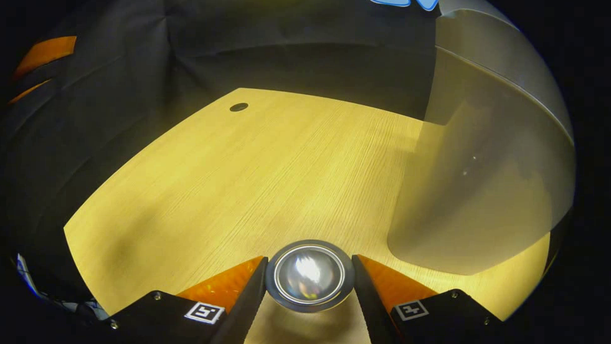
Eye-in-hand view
Q1. If I'm looking through this camera, how far away is the spot at pixel [355, 161] in m? No need to be exact.
A1. 0.33

Q2. distance camera the spot at pixel [192, 51]
Give it in m. No need to be exact.
A2. 0.54

Q3. How far is the spot at pixel [395, 265] located from the spot at pixel [146, 149] in m? No need to be exact.
A3. 0.58

Q4. The spot at pixel [395, 265] is how far from the camera in m? No need to be exact.
A4. 0.20

Q5. Kindly provide the distance between the spot at pixel [176, 152] and the spot at pixel [355, 161]. Give it in m. No need to be exact.
A5. 0.36

